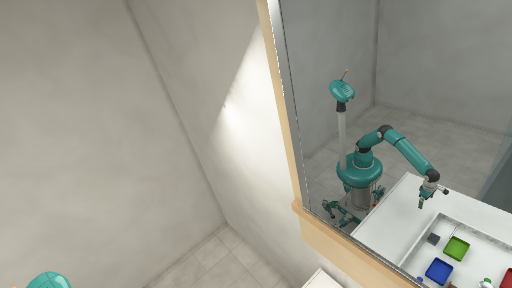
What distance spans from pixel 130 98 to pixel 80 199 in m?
0.867

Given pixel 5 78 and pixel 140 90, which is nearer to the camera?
pixel 5 78

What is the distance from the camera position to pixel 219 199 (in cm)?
282.4

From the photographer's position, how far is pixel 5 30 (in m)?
1.478

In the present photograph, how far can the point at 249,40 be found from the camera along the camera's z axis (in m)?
0.992

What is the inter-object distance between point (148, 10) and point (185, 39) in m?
0.405

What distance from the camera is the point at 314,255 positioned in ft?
5.291

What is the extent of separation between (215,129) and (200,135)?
382 millimetres

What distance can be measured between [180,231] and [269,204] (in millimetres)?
1449

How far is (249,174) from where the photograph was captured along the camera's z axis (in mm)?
1736

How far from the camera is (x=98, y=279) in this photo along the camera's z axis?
2.365 meters

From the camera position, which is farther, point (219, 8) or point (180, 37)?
point (180, 37)

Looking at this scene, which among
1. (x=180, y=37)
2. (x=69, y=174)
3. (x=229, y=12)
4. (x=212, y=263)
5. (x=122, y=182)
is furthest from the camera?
(x=212, y=263)

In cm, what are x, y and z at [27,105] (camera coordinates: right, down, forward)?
(-142.0, -23.9, 164.8)

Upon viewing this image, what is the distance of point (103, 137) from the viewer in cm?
198.9

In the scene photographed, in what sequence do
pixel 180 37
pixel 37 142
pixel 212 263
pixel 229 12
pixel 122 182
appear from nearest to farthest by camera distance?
1. pixel 229 12
2. pixel 180 37
3. pixel 37 142
4. pixel 122 182
5. pixel 212 263

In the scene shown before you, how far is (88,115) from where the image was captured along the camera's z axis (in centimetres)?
187.7

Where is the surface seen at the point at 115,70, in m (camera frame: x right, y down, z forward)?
(-1.000, -0.523, 1.887)

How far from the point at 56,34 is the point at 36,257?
1.614m

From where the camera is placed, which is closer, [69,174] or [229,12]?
[229,12]

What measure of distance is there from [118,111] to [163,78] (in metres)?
0.418

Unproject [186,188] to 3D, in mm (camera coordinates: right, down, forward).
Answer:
(-690, 442, 2634)

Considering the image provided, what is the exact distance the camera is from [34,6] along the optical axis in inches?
59.78
